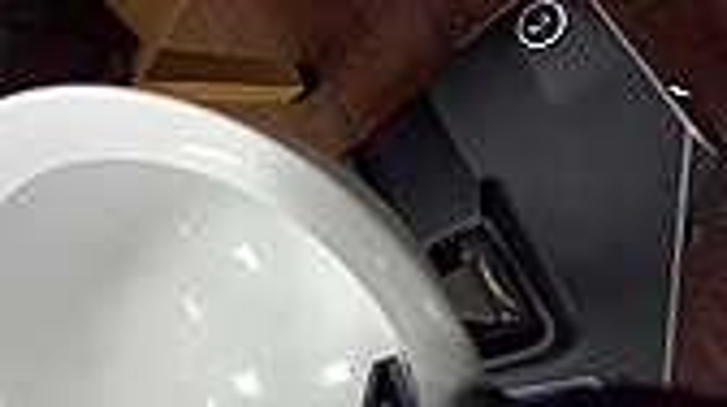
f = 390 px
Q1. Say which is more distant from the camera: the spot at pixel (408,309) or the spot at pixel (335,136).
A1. The spot at pixel (335,136)

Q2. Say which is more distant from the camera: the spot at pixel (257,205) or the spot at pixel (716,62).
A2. The spot at pixel (716,62)

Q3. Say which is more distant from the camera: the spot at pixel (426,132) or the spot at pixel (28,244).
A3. The spot at pixel (426,132)

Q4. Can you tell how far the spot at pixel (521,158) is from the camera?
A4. 0.508 meters

